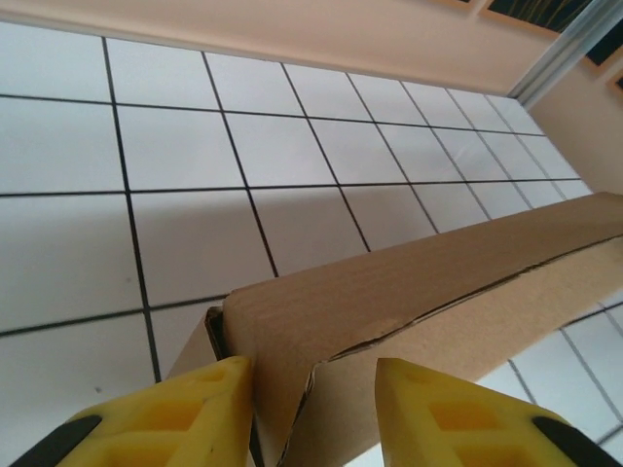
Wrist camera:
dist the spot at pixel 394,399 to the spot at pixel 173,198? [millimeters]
276 millimeters
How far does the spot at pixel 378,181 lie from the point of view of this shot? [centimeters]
42.8 centimeters
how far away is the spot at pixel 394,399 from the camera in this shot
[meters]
0.075 meters
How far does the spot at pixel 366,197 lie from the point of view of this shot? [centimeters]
40.6 centimeters
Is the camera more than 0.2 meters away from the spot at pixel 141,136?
yes
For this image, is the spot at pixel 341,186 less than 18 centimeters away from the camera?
no
